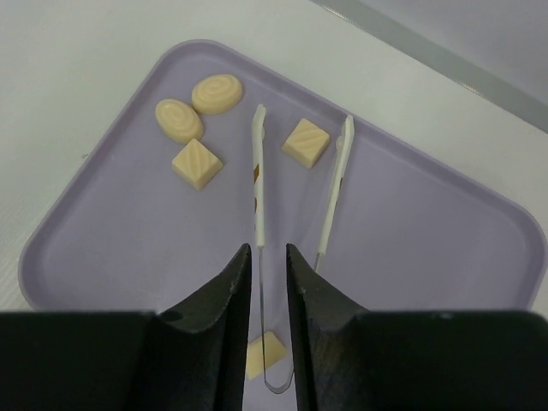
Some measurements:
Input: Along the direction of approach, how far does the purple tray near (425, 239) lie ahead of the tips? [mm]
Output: 53 mm.
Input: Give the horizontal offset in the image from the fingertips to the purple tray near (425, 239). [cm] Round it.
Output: 11 cm right.
